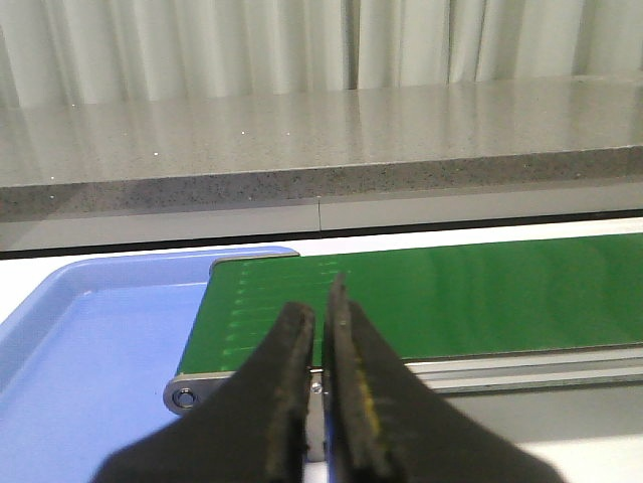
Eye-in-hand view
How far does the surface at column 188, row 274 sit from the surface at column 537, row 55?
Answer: 995 millimeters
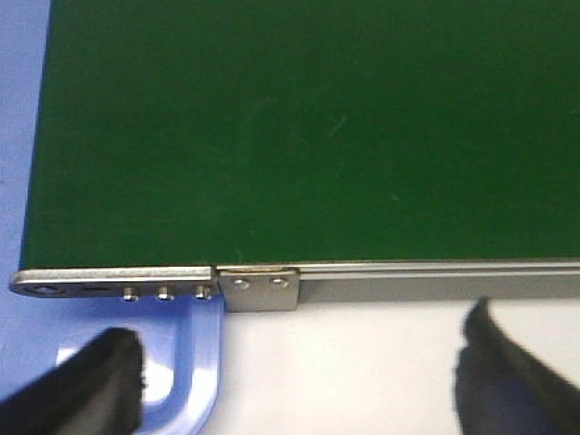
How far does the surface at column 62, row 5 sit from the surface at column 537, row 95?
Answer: 218 millimeters
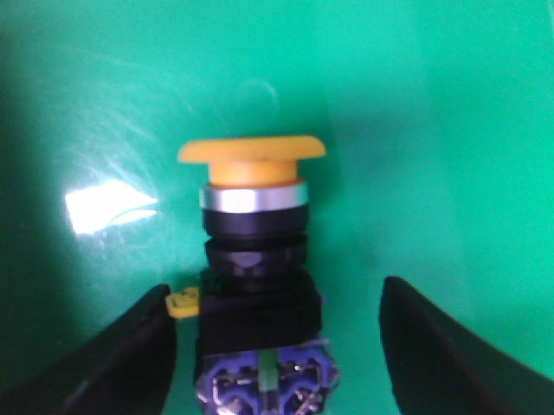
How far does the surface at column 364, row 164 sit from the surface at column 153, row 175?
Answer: 68 millimeters
